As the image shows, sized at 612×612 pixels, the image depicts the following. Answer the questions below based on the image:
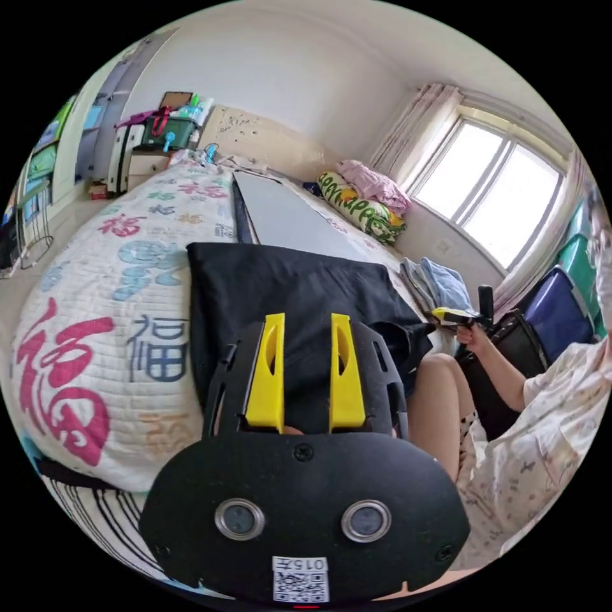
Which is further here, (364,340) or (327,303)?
(327,303)

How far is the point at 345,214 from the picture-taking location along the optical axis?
1381 mm

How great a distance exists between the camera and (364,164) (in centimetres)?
167.9

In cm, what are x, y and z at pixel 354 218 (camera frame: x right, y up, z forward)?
(38.2, 76.3, 131.8)

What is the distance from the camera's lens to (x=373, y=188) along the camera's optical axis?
3.936 feet

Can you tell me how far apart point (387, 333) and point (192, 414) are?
0.34 meters

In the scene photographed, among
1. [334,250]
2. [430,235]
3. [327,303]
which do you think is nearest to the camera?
[327,303]

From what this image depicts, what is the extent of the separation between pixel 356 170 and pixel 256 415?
188.6cm

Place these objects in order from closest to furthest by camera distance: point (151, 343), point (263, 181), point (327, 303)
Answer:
point (151, 343) → point (327, 303) → point (263, 181)

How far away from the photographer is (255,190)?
2.414 ft

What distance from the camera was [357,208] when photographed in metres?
1.27

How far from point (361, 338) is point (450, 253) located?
1652 mm

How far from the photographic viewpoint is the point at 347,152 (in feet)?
5.50

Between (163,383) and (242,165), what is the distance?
178.8 cm

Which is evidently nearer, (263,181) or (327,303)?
(327,303)

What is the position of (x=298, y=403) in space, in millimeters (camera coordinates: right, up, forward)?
(-10, -104, 189)

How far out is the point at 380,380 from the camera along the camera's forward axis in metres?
0.07

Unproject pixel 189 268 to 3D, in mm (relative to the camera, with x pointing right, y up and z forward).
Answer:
(-195, 73, 254)

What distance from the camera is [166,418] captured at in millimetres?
120

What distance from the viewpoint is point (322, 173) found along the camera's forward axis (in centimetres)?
176.5

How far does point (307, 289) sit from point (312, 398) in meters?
0.19

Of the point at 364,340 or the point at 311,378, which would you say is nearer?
the point at 364,340

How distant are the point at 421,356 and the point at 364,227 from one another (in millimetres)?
1243
